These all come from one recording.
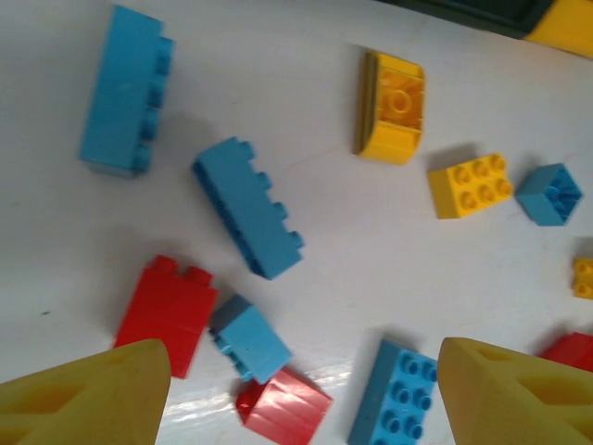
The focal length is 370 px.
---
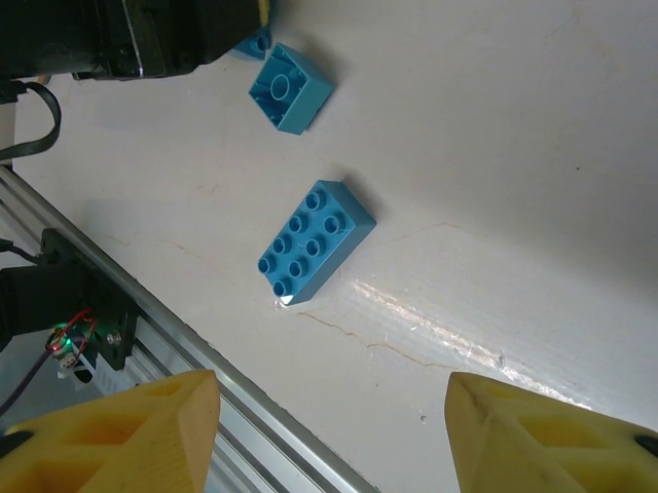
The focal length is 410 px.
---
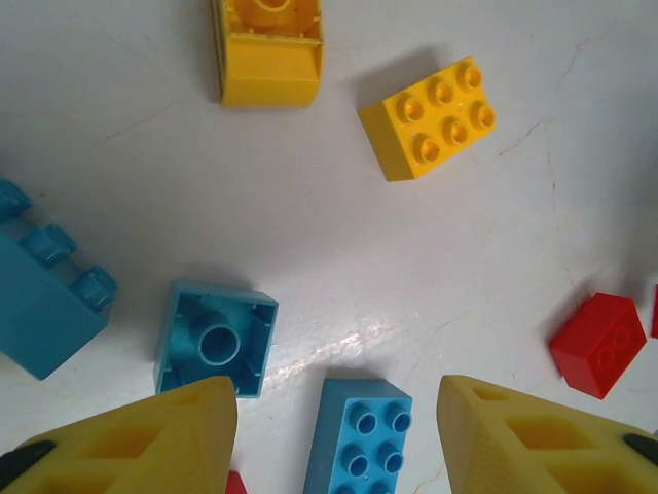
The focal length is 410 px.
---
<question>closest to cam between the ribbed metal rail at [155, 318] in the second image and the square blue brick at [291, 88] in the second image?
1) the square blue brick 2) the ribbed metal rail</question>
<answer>1) the square blue brick</answer>
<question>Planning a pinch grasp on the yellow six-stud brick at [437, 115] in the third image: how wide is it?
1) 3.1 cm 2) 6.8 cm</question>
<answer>1) 3.1 cm</answer>
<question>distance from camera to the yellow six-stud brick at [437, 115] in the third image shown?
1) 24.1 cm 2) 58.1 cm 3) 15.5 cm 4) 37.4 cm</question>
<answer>3) 15.5 cm</answer>
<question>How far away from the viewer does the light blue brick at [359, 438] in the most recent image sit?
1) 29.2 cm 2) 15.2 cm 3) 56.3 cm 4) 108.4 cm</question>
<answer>2) 15.2 cm</answer>
